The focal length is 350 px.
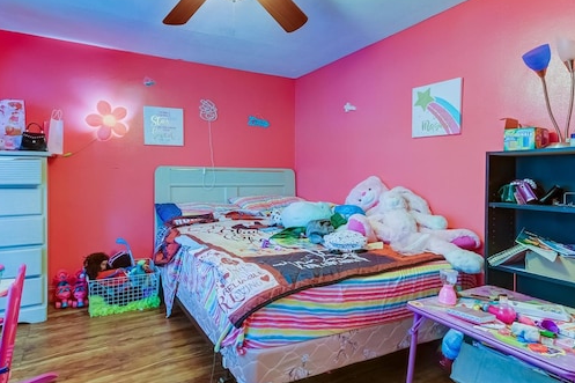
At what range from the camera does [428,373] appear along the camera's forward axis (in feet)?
7.37

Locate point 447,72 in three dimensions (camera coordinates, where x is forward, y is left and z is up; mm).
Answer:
(2639, -1173, 887)

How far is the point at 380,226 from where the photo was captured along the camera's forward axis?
104 inches

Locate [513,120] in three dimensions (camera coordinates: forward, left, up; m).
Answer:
(2.16, -1.33, 0.42)

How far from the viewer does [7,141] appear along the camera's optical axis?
106 inches

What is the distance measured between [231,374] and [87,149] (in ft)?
8.10

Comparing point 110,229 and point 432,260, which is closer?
point 432,260

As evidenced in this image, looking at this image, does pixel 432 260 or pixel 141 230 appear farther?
pixel 141 230

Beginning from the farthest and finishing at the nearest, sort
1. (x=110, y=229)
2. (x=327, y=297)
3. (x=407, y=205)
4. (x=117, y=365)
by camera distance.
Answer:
(x=110, y=229), (x=407, y=205), (x=117, y=365), (x=327, y=297)

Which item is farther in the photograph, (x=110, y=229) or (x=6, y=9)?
(x=110, y=229)

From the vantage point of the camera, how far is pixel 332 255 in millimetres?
2227

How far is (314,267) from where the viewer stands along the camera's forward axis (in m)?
1.92

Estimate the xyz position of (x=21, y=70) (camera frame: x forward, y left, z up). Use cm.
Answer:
(287, 234, 107)

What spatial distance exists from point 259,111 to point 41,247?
2616 millimetres

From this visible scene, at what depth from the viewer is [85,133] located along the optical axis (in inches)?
125

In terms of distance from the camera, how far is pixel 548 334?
147 cm

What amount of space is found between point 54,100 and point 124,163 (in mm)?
828

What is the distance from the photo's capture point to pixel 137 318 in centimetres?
289

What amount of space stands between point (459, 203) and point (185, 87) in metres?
2.83

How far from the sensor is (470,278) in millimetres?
2382

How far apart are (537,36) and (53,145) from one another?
369 cm

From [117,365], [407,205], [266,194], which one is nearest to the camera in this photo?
[117,365]

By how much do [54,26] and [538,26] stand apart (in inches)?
137
